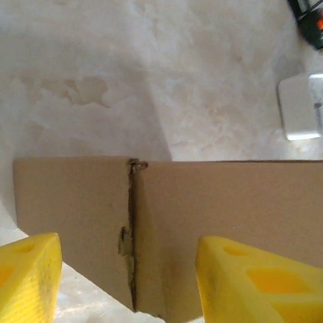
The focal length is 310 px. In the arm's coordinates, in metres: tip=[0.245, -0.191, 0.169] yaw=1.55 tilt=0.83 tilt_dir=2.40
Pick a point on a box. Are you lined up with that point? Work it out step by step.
Box: pixel (210, 214)
Spot straight below the gripper: (2, 208)
Gap right in the image ≈ 0.038 m
Gap up in the image ≈ 0.008 m
Image right, in the arm's axes = (cos(yaw), sin(yaw)) = (cos(1.55), sin(1.55)) = (0.021, 1.000)
Image up, in the arm's axes = (-sin(yaw), cos(yaw)) = (-1.000, 0.021)
Move = gap right · image right + gap up · image up = 0.038 · (0.021, 1.000) + 0.008 · (-1.000, 0.021) = (-0.007, 0.038) m
New position = tip + move = (0.245, -0.191) + (-0.007, 0.038) = (0.238, -0.153) m
Length of the move = √((-0.007)² + 0.038²) = 0.039 m
Lined up (within 0.02 m)? 0.039 ≥ 0.02, so no
